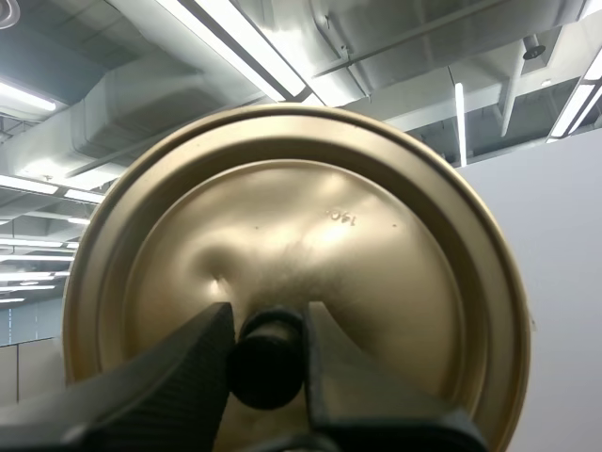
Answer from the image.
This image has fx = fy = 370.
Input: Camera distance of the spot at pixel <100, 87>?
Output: 2.695m
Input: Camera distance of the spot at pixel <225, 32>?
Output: 1.568m
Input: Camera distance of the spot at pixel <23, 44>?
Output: 2.377m
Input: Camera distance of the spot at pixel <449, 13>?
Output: 2.102m
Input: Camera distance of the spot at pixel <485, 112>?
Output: 3.620m
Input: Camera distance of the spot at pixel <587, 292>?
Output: 0.510m
